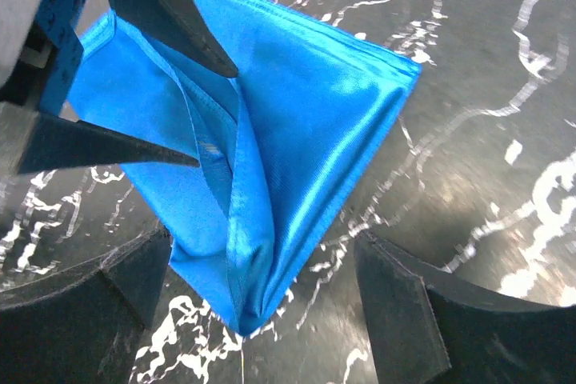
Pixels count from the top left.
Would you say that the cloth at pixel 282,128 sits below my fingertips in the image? No.
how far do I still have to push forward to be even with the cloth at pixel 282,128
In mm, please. Roughly 83 millimeters ahead of the tips.
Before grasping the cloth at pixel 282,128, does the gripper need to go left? No
